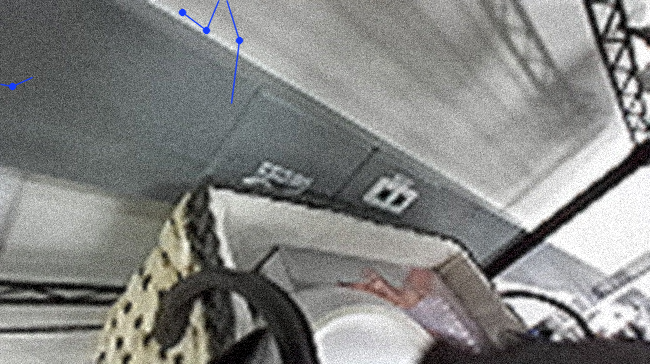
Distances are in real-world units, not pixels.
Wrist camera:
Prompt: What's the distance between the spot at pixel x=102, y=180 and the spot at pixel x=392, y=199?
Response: 27.0 cm

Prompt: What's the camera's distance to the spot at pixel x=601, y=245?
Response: Maybe 94.5 cm.

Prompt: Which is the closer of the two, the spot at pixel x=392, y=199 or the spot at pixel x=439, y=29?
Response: The spot at pixel x=439, y=29, by the look of it.

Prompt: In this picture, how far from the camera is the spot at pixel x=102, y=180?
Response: The camera is 23.7 cm from the spot at pixel x=102, y=180.

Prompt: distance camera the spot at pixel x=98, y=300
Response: Looks like 32.0 cm.

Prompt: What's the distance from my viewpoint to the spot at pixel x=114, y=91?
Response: Close to 19.9 cm.

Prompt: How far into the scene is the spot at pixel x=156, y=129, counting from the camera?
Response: 22.5 cm from the camera.

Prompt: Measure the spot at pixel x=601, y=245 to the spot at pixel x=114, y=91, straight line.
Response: Roughly 118.0 cm.

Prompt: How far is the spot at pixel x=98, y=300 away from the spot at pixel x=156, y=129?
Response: Roughly 19.7 cm in a straight line.

